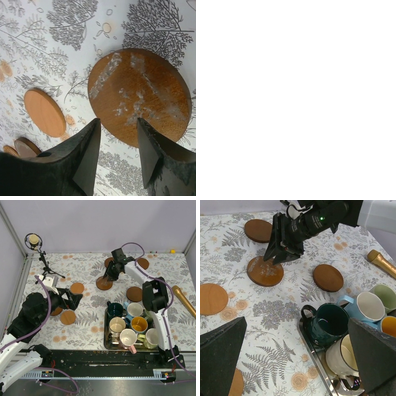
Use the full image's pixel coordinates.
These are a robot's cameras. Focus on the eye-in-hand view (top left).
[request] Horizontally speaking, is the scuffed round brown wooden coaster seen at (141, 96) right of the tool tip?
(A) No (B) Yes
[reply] B
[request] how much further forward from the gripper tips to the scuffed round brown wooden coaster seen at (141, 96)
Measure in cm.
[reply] 2.6 cm.
